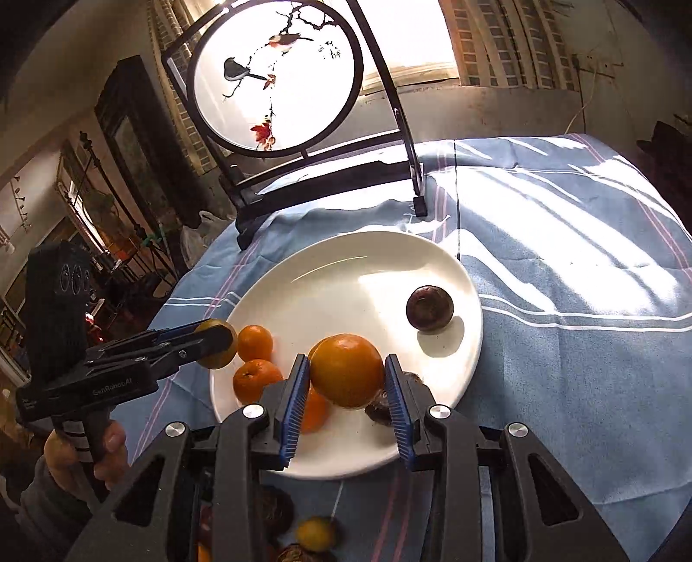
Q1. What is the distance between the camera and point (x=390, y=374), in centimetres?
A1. 10.5cm

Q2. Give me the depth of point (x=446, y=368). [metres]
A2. 0.172m

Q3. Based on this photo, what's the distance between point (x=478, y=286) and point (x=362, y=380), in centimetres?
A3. 16.1cm

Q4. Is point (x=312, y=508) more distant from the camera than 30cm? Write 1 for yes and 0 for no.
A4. 0

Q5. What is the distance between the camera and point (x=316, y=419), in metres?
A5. 0.181m

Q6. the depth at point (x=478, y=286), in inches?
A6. 8.6in

